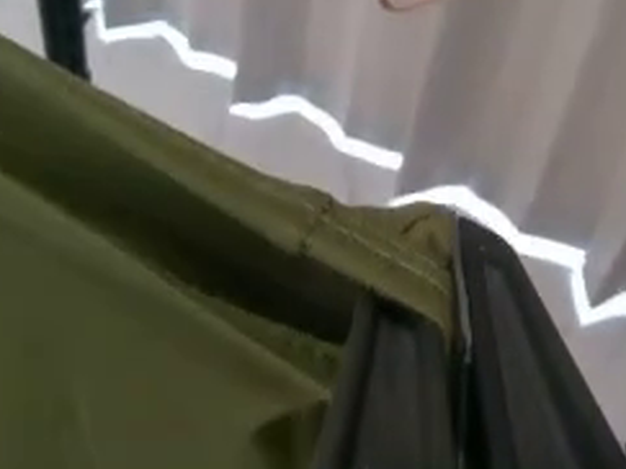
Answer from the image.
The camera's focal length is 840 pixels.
Comparing the point at x=320, y=106 and the point at x=580, y=212, the more distant object is the point at x=320, y=106.
The point at x=449, y=166 appears at a camera distance of 1.6 metres.
The point at x=462, y=173 is at a depth of 1.6 metres.
The point at x=331, y=9 sits 1.6 metres from the camera.
Measured point to point, the point at x=331, y=9 and the point at x=320, y=106 are 0.2 metres apart.
From the lens, the point at x=410, y=119 is about 1.5 metres away.
The distance from the camera to the point at x=297, y=96 comes out to 1.8 metres.
